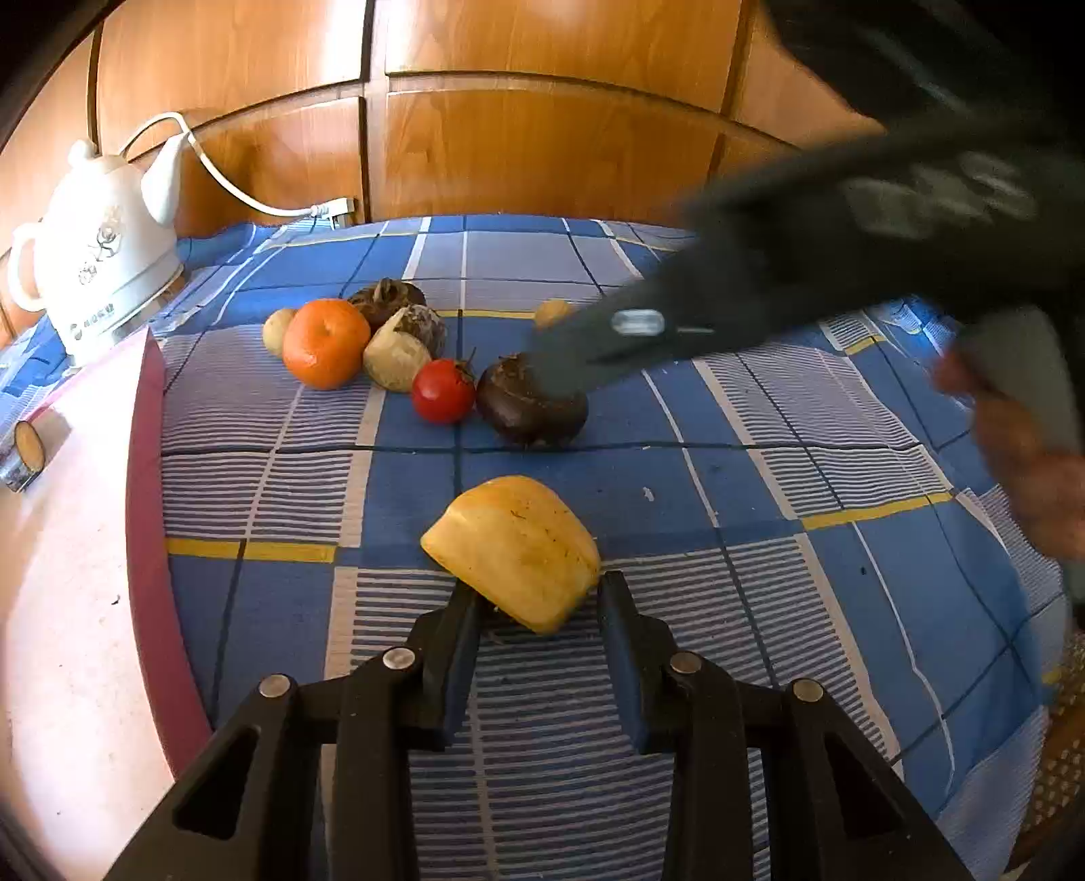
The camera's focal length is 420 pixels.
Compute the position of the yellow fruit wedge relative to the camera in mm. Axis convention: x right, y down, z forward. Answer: (-6, 19, 101)
